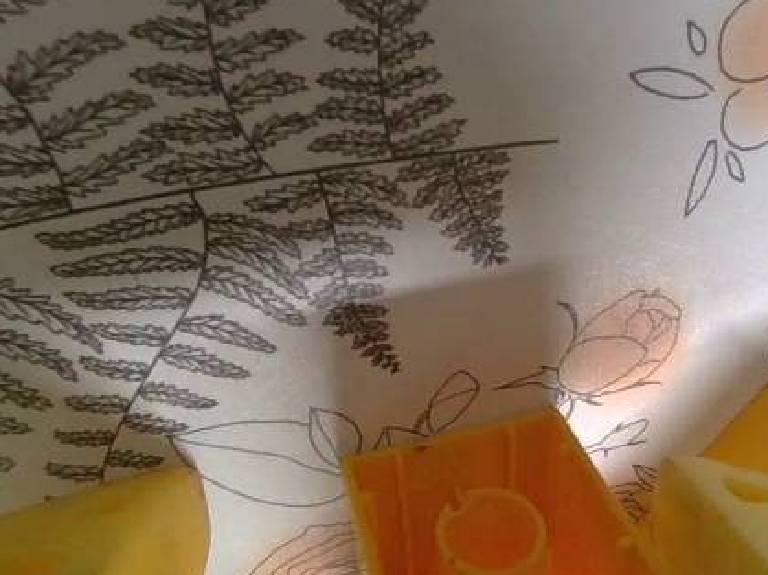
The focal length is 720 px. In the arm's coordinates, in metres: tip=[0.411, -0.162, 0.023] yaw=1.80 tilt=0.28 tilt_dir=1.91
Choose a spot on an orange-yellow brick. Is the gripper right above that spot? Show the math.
Orange-yellow brick: pixel (487, 542)
Where the gripper would land: (421, 471)
Error right in the picture ≈ 0.008 m
Error up in the picture ≈ -0.009 m
Picture right, in the arm's axes = (cos(yaw), sin(yaw)) = (cos(1.80), sin(1.80)) = (-0.227, 0.974)
Picture up, in the arm's axes = (-sin(yaw), cos(yaw)) = (-0.974, -0.227)
Move = error right · picture right + error up · picture up = 0.008 · (-0.227, 0.974) + (-0.009) · (-0.974, -0.227) = (0.007, 0.010) m
Goal = tip + move = (0.411, -0.162) + (0.007, 0.010) = (0.418, -0.152) m
Distance to move = √(0.007² + 0.010²) = 0.012 m
Lined up (within 0.02 m)? 0.012 < 0.02, so yes
